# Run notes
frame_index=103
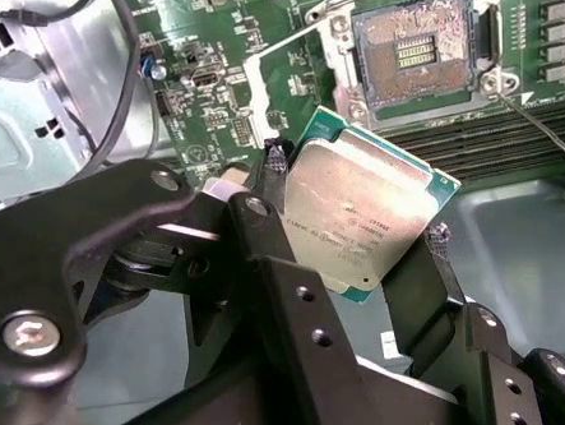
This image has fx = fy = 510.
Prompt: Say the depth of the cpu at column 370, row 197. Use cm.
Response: Estimated at 14 centimetres.

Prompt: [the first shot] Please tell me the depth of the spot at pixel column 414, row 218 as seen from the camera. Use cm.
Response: Somewhere near 15 centimetres.

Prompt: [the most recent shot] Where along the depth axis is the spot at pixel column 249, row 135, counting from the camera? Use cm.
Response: The camera is 29 centimetres from the spot at pixel column 249, row 135.

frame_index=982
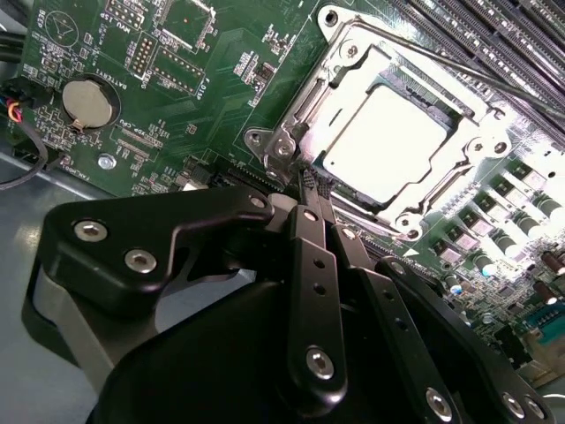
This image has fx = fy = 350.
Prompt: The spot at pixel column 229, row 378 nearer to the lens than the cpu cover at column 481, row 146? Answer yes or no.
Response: yes

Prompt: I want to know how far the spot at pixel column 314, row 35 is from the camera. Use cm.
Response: It's about 13 centimetres away.

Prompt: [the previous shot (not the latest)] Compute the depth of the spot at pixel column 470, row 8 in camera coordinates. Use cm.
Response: Close to 24 centimetres.

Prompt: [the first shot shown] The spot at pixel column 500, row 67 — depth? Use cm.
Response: It's 26 centimetres away.

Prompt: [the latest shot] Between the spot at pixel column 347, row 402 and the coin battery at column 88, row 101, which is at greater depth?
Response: It's the coin battery at column 88, row 101.

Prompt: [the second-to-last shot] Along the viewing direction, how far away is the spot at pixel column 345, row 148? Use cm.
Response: Roughly 14 centimetres.

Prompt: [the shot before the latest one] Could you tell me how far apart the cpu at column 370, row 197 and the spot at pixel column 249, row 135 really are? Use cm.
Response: Just about 16 centimetres.

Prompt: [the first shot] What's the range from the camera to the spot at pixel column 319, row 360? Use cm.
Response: Its depth is about 7 centimetres.

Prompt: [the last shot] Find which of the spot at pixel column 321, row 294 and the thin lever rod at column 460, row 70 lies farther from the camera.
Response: That's the thin lever rod at column 460, row 70.

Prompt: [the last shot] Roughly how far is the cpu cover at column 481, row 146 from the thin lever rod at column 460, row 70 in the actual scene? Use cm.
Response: Around 3 centimetres, point to point.

